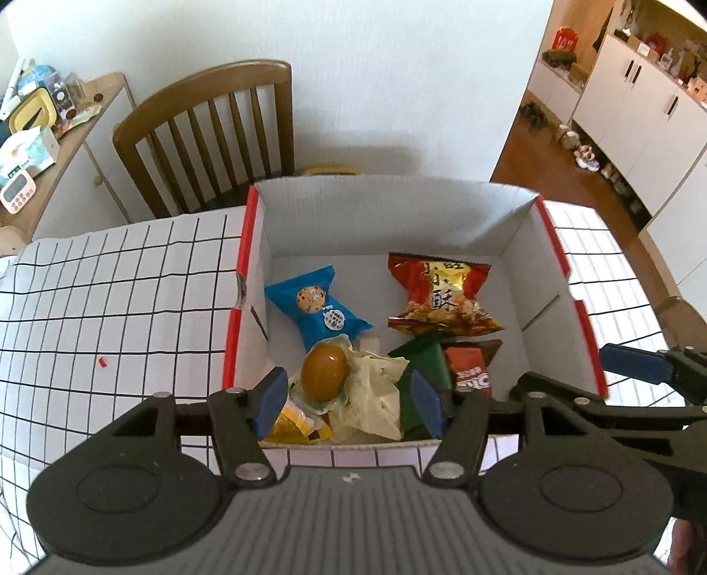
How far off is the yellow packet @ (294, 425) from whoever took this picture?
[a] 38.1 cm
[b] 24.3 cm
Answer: [b] 24.3 cm
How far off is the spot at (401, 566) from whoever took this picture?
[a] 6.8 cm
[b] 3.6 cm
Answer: [b] 3.6 cm
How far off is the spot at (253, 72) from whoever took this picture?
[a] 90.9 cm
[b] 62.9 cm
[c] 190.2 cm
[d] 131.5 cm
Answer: [b] 62.9 cm
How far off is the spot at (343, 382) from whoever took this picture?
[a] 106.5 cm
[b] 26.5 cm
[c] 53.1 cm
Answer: [b] 26.5 cm
